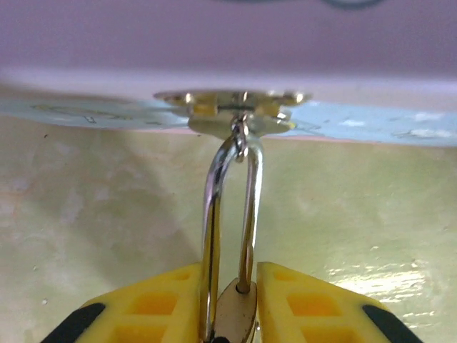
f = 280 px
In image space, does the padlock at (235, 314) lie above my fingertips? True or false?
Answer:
false
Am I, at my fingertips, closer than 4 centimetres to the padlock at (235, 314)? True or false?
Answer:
true
